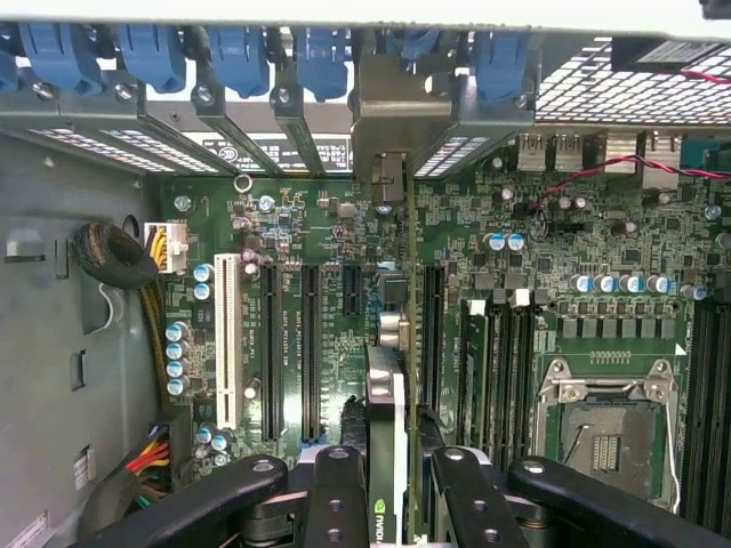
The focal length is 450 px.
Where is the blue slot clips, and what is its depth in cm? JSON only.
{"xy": [240, 57], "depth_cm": 10.1}
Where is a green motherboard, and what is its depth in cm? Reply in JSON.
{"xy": [538, 287], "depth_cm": 23.1}
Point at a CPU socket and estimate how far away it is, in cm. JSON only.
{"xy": [607, 428], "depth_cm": 23.6}
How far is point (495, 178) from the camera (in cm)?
22.5
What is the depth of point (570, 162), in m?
0.210
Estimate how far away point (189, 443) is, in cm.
22.4
